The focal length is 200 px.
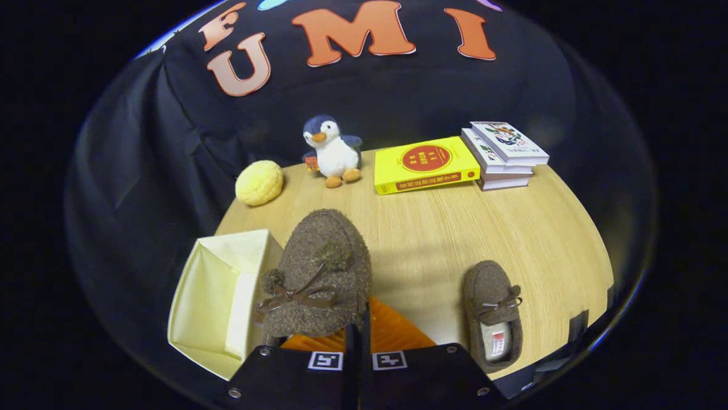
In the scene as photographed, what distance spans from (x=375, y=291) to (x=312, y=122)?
1.627ft

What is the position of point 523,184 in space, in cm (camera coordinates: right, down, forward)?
(42.7, -7.1, 42.0)

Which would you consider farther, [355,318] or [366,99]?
[366,99]

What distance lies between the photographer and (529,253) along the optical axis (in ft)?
0.986

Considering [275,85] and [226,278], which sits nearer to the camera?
[226,278]

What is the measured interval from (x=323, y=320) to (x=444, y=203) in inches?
16.72

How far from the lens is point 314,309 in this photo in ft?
0.316

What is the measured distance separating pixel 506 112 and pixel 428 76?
333 mm

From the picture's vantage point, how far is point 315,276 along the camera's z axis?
0.372ft

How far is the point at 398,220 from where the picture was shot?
44.7 centimetres

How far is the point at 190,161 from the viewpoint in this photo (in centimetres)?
73.6

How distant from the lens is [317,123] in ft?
1.638

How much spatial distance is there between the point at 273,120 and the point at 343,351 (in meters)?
0.920

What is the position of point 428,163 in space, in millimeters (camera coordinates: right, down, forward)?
(164, -121, 491)

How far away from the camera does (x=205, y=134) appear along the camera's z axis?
2.480ft

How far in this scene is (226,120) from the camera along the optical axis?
2.442ft

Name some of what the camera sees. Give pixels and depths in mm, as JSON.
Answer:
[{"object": "cover", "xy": [426, 164], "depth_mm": 493}, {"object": "round yellow bun-like toy", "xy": [259, 182], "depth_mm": 559}, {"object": "bow", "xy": [493, 313], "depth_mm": 179}, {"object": "round light wooden table", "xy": [438, 245], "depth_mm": 378}, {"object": "open pale yellow storage box", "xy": [215, 295], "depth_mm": 301}]

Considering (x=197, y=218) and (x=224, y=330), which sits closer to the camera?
(x=224, y=330)
